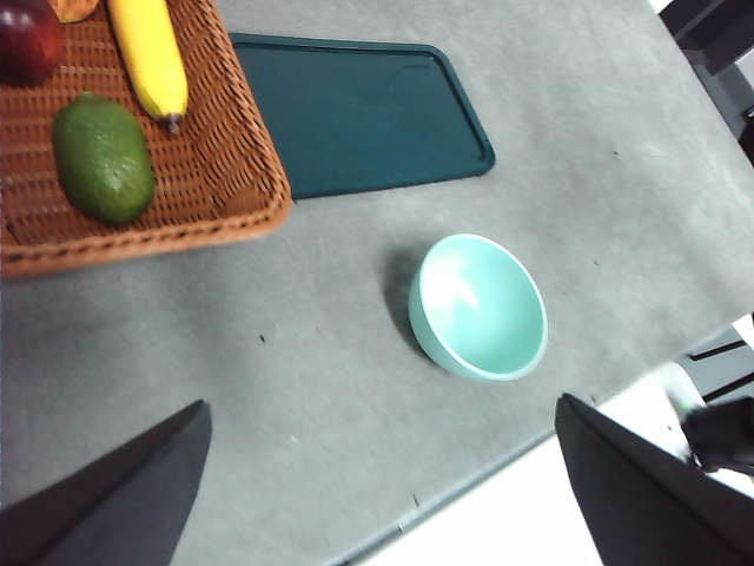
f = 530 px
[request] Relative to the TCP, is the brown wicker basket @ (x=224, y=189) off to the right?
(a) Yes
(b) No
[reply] b
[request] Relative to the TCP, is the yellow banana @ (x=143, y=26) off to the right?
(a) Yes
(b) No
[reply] b
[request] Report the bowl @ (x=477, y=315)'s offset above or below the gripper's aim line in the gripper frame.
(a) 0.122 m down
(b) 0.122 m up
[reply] a
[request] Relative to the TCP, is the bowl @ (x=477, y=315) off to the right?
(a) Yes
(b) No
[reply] a
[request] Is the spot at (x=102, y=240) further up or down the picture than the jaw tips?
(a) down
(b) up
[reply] b
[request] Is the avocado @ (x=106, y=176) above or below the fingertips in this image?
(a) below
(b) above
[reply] b
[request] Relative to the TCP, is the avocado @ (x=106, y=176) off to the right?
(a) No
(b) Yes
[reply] a
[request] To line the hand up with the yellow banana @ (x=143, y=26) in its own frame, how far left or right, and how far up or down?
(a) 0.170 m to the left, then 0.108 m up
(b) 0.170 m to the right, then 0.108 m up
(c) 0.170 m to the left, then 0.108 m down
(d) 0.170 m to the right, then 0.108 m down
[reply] a
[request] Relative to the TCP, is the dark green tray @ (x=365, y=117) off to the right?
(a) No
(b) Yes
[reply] a
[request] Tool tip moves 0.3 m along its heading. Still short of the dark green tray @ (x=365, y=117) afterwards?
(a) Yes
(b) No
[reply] a
